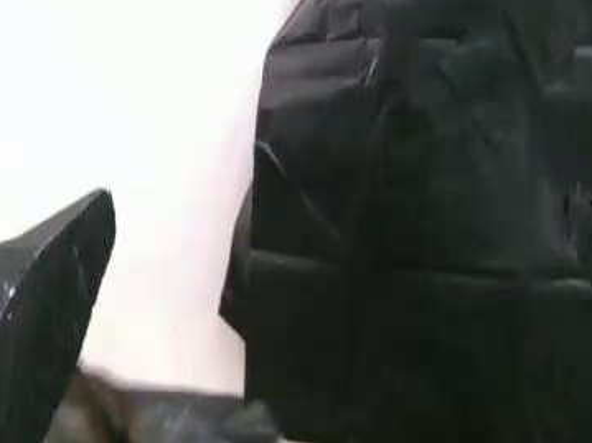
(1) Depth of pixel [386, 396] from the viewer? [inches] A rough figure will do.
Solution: 16
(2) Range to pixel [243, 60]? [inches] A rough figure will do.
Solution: 18
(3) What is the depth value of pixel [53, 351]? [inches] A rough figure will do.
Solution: 4
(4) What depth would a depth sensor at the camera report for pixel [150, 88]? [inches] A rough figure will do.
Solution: 20
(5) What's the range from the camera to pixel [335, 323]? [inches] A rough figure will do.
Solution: 16
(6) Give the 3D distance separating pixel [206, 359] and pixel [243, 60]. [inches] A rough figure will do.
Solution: 8
